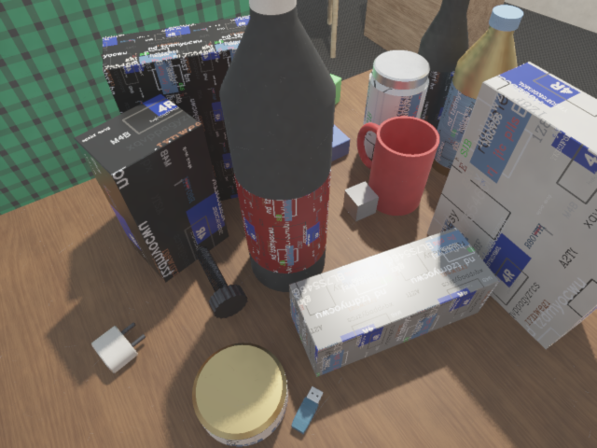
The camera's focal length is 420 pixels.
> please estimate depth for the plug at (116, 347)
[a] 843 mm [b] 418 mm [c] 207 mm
b
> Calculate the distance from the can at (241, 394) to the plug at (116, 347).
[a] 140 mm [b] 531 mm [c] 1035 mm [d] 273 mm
a
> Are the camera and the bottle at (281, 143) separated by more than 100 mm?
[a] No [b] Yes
b
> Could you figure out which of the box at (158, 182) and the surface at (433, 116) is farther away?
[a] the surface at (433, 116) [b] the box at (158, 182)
a
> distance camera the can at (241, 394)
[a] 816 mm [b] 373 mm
b
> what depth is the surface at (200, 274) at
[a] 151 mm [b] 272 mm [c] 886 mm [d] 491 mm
d
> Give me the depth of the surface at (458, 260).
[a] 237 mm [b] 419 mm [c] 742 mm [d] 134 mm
b
